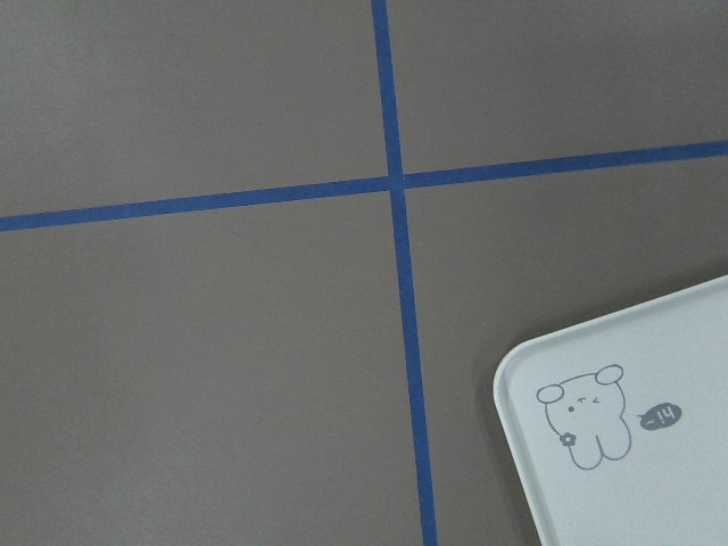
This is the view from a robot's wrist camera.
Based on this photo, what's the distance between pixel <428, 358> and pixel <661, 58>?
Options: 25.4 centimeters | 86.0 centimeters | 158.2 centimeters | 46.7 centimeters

25.4 centimeters

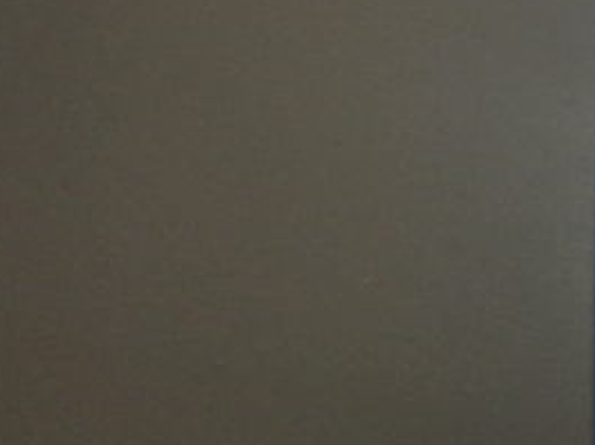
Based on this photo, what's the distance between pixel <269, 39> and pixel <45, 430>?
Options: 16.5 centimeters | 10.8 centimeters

16.5 centimeters

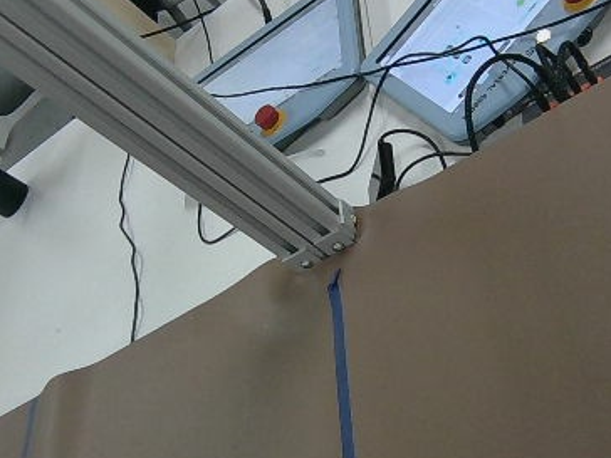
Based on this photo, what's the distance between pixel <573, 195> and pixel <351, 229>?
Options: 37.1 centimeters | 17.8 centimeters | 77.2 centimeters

17.8 centimeters

